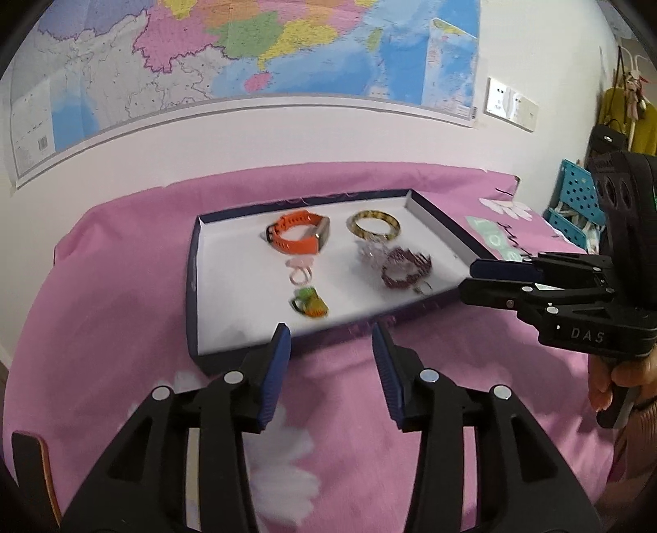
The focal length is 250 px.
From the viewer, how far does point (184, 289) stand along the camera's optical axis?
0.708 ft

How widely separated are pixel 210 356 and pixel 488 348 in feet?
0.727

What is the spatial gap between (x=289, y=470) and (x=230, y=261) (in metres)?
0.202

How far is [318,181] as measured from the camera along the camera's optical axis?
0.376 meters

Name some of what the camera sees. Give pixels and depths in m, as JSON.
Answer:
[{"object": "wall map", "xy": [255, 58], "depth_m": 0.245}]

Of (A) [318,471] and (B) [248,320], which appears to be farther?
(B) [248,320]

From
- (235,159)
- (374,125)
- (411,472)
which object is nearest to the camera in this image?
(411,472)

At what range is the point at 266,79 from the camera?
27.3cm

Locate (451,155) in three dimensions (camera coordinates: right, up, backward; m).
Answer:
(0.253, 0.229, -0.450)

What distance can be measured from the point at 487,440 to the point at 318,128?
1.311 ft

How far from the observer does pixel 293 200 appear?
0.302 metres

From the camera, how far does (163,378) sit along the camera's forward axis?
0.475 feet

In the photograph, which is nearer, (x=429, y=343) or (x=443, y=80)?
(x=429, y=343)

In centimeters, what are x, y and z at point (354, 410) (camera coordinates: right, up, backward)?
(1.6, -9.7, -14.7)

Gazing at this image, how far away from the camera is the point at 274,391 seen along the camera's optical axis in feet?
0.276

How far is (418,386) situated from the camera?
2.90 inches

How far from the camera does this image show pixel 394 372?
0.272ft

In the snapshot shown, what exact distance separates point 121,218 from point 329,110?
1.185ft
